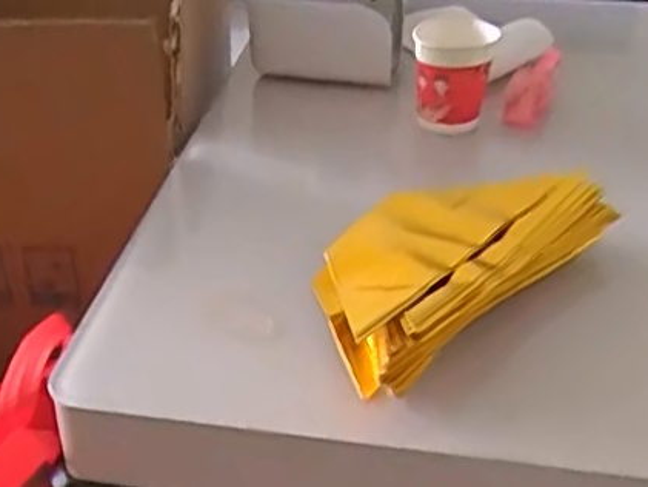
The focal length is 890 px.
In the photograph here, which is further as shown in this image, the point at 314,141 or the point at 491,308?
the point at 314,141

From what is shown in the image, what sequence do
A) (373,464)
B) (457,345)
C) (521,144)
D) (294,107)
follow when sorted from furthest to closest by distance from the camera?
(294,107)
(521,144)
(457,345)
(373,464)

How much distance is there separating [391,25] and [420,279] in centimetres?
44.0

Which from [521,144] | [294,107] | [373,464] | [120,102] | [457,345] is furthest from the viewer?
[294,107]

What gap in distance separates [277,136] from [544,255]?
0.420 meters

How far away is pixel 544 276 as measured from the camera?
1.903 feet

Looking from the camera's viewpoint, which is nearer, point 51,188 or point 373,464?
point 373,464

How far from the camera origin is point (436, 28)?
2.568 ft

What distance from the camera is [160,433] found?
498mm

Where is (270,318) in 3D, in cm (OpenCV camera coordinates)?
(-3.4, 4.8, 56.7)

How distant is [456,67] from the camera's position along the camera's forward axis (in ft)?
2.518

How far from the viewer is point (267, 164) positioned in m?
0.863

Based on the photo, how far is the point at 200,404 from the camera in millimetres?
501

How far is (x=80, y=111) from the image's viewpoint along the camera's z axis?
72.6 cm

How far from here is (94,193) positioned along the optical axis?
0.815 m

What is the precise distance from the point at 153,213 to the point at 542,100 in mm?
384

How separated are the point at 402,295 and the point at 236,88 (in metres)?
0.516

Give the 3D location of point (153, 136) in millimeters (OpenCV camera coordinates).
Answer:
(-151, -95, 784)

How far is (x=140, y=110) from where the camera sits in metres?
0.752

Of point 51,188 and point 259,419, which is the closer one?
point 259,419

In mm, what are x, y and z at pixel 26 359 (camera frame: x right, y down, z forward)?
(-188, 74, 558)

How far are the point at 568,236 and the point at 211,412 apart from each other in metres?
0.262

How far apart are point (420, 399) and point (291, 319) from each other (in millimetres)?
100
